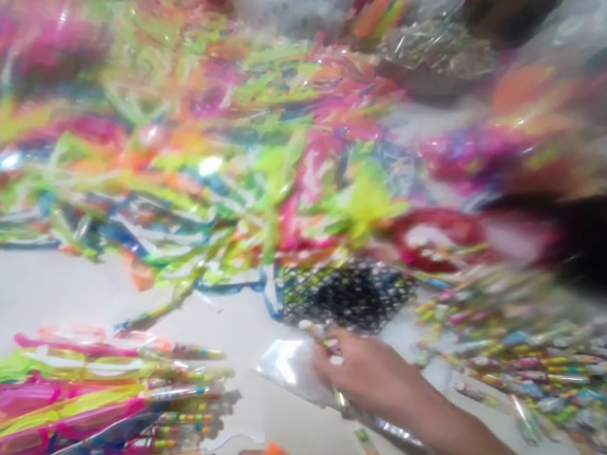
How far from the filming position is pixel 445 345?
0.412m

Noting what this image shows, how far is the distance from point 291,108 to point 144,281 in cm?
57.6

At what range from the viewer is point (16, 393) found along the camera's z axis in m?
0.229

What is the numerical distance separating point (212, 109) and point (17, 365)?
2.285 feet

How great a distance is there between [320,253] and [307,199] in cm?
10.2

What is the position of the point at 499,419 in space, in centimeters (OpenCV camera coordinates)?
(20.9, 27.3, 35.6)

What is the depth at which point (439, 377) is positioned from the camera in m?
0.376

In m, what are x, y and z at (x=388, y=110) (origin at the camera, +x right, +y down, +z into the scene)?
(0.171, -0.322, 0.813)

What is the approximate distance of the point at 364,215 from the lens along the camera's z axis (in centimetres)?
48.9

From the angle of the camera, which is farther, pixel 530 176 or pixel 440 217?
pixel 530 176

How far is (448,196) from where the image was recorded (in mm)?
699

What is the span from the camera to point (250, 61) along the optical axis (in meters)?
1.038

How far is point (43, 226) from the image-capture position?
1.326ft

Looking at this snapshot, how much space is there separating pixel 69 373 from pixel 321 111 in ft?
2.420

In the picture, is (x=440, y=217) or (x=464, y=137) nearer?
(x=440, y=217)

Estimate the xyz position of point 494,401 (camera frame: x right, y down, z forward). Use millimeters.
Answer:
(210, 256, 371)

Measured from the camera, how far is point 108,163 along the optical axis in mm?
509

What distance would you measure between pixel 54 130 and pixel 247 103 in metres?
0.393

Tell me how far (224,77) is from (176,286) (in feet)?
2.699

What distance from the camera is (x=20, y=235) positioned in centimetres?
38.3
